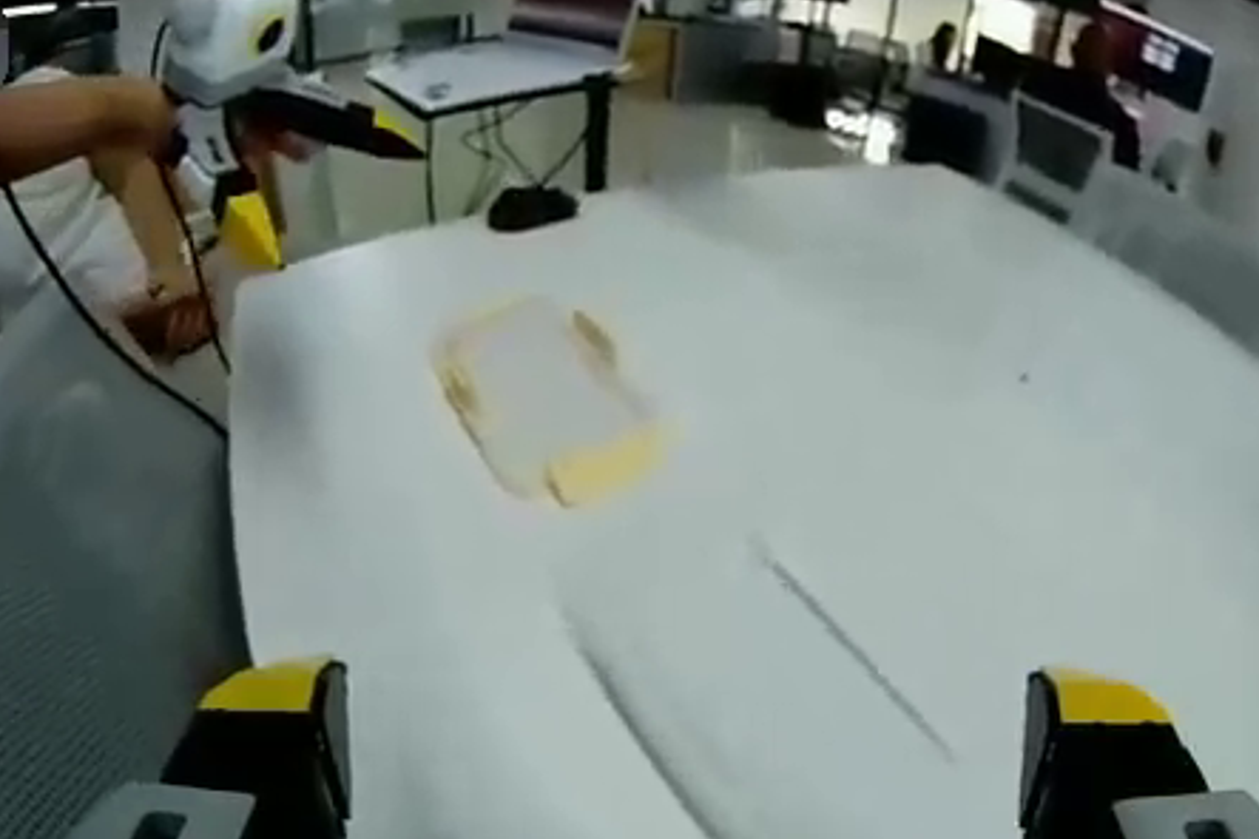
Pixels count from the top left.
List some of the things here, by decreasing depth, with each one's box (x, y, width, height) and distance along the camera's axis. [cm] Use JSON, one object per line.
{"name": "black monitor", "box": [972, 34, 57, 60], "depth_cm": 378.7}
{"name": "gray mesh chair", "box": [998, 94, 110, 131], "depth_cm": 178.4}
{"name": "black computer mouse", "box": [486, 185, 91, 48], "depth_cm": 60.4}

